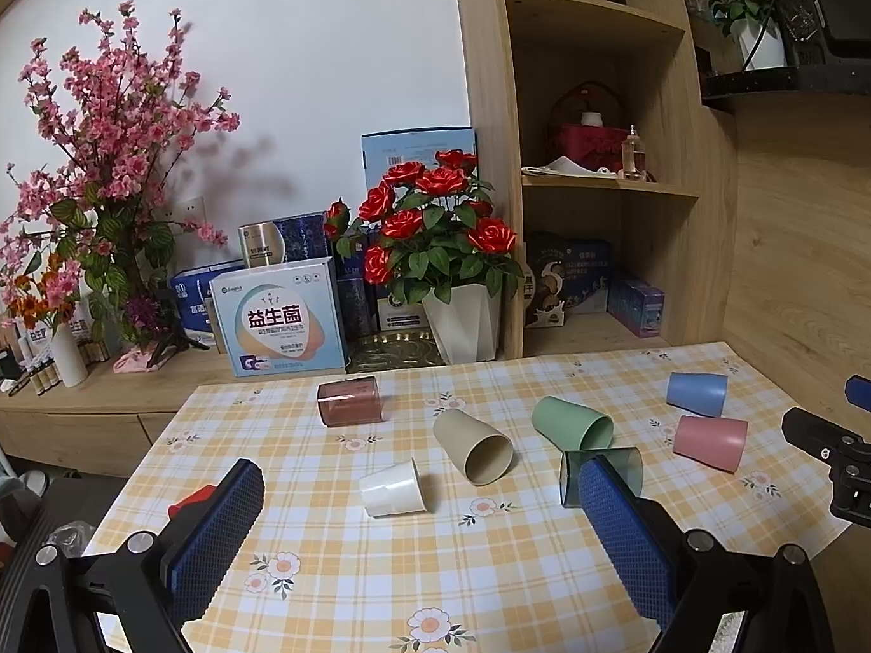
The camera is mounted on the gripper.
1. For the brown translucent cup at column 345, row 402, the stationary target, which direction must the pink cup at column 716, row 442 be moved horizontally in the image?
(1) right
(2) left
(2) left
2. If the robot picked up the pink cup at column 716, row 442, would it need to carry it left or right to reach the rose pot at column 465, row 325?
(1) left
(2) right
(1) left
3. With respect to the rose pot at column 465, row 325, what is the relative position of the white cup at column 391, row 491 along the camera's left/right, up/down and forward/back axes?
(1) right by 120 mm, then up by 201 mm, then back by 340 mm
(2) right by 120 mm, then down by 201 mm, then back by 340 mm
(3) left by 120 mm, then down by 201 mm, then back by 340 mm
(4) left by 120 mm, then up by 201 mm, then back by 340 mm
(3) left by 120 mm, then down by 201 mm, then back by 340 mm
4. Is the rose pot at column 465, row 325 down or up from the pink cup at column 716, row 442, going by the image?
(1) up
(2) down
(1) up
